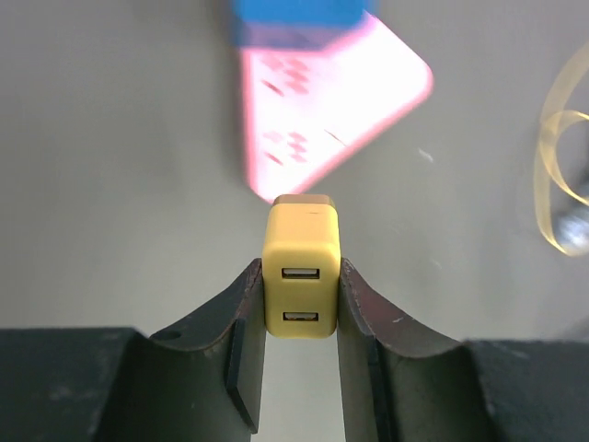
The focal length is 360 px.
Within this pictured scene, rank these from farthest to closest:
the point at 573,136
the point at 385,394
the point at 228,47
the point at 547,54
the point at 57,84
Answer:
the point at 573,136 → the point at 547,54 → the point at 228,47 → the point at 57,84 → the point at 385,394

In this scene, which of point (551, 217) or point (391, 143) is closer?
point (391, 143)

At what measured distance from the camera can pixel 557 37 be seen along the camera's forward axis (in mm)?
343

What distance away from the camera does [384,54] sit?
0.219m

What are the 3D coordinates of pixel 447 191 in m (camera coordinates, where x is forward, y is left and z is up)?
(0.333, -0.138, 0.028)

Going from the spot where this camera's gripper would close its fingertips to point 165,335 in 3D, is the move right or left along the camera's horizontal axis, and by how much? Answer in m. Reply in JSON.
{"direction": "left", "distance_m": 0.029}

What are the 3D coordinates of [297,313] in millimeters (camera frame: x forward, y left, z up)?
(124, 1, -32)

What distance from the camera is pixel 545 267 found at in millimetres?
433

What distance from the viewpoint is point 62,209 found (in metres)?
0.208

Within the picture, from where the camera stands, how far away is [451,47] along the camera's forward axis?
0.967 feet

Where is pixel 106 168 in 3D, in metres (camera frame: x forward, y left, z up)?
(0.213, 0.115, 0.032)

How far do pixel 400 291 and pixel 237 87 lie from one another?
23.1cm

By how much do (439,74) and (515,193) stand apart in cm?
16.6

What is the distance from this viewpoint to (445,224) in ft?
1.125

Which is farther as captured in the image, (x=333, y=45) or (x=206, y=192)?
(x=206, y=192)

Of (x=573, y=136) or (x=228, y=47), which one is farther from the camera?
(x=573, y=136)

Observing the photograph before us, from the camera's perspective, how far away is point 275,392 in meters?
0.308

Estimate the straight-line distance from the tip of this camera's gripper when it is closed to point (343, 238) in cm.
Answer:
15.2

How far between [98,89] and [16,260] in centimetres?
10.9

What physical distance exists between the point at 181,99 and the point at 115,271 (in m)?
0.116

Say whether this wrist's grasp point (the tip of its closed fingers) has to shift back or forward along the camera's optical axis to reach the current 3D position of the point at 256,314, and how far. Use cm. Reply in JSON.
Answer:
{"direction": "back", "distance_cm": 3.3}

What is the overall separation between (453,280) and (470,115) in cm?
16.3

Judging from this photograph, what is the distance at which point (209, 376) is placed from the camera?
0.063 meters

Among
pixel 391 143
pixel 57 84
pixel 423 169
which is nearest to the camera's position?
pixel 57 84

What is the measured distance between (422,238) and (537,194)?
0.164 metres

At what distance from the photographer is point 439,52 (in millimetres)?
291

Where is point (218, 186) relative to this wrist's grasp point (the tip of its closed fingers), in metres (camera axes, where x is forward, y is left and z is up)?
(0.094, 0.056, 0.043)
